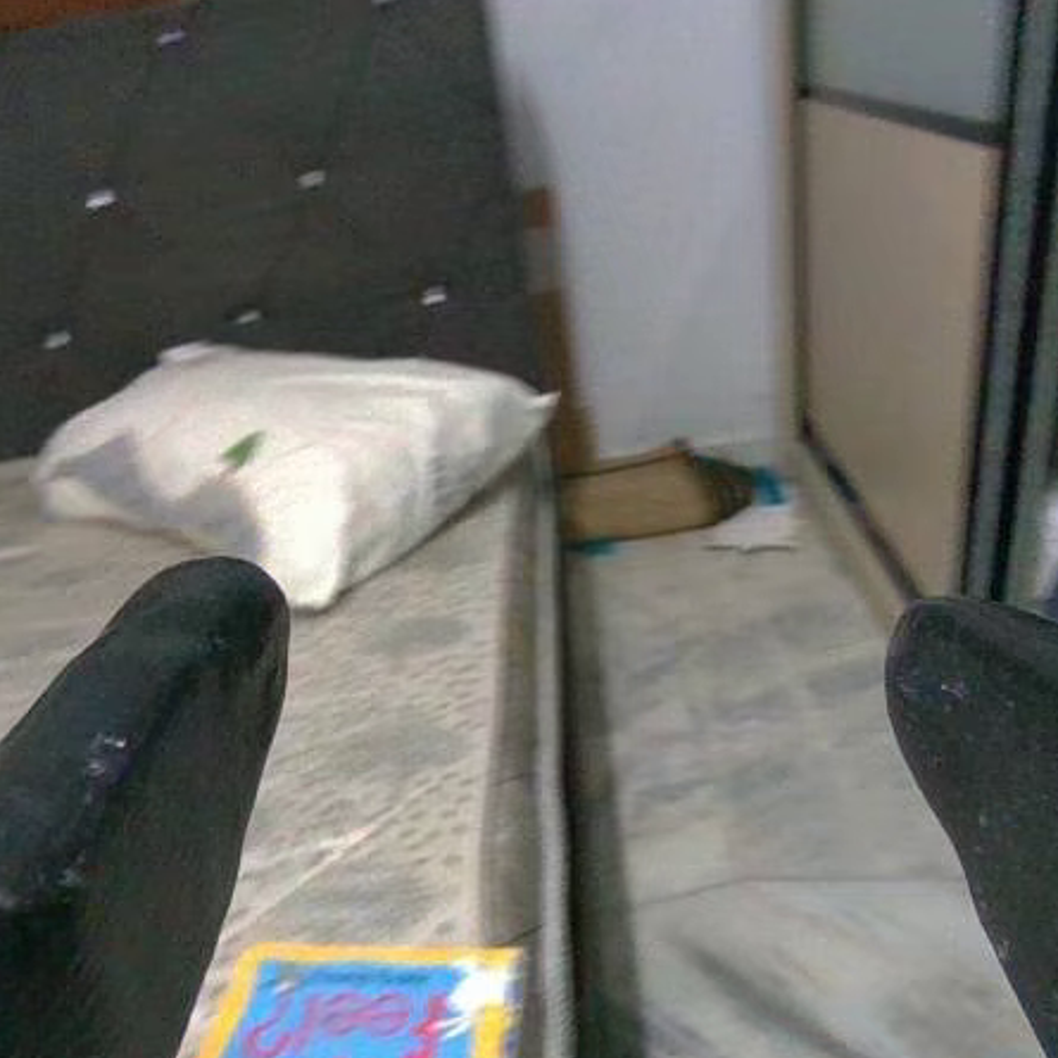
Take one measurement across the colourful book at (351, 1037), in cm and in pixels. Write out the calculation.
True size ≈ 16.3 cm
Edge pixels: (205, 1037), (517, 1037)
Apparent size = 517 − 205 = 312 px
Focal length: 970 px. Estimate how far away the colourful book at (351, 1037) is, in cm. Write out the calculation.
Distance from the camera = focal length × true size ÷ apparent size = 970 × 16.3 ÷ 312 = 50.7 cm
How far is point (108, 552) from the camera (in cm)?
111.0
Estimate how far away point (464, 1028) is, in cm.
48.8
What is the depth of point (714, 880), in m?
1.060
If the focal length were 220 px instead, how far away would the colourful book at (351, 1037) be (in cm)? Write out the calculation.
Distance from the camera = focal length × true size ÷ apparent size = 220 × 16.3 ÷ 312 = 11.5 cm
